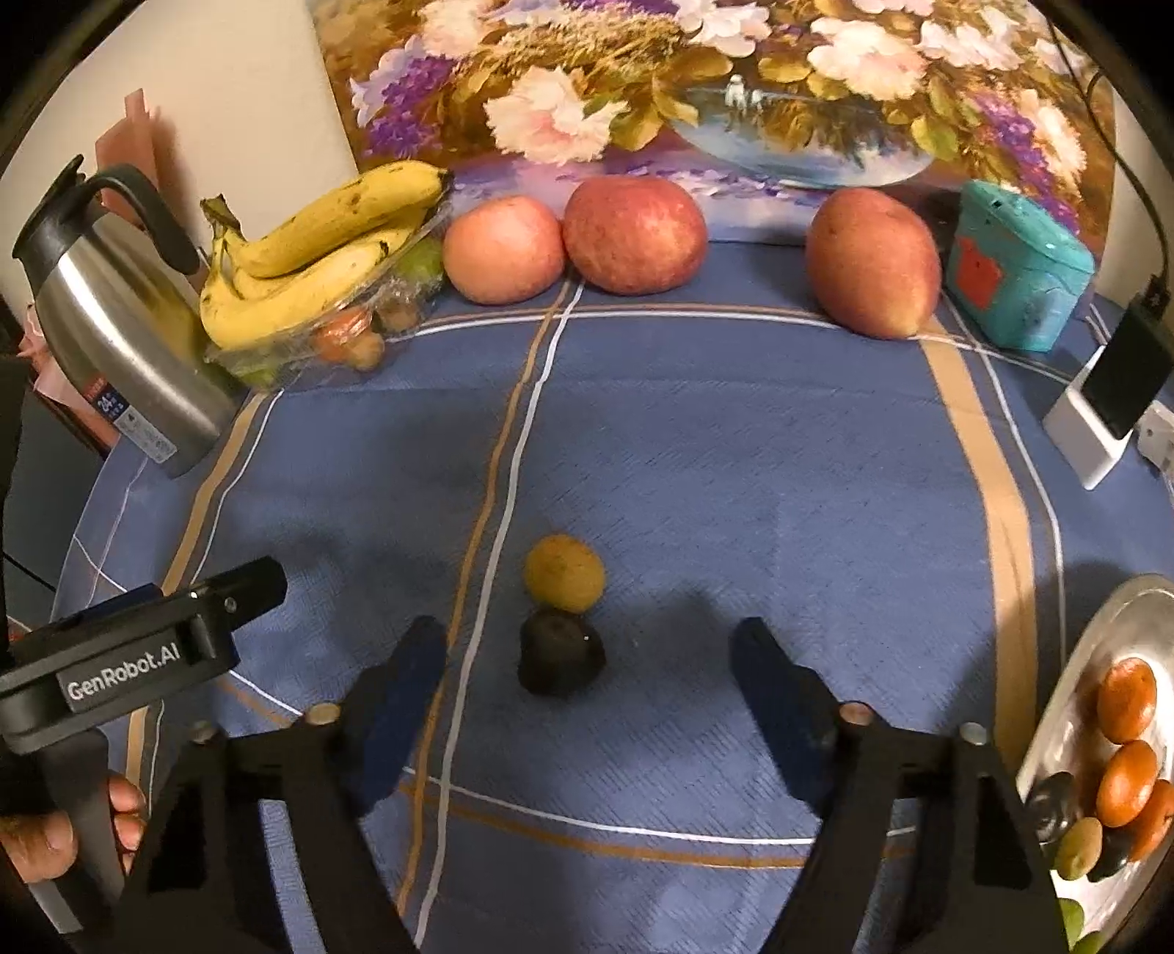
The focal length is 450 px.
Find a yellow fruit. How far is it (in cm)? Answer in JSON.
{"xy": [564, 574], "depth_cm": 13.7}
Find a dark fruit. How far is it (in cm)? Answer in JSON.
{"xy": [564, 657], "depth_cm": 12.6}
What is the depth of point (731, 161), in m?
0.20
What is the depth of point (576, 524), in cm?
16.4
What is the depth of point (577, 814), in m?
0.12
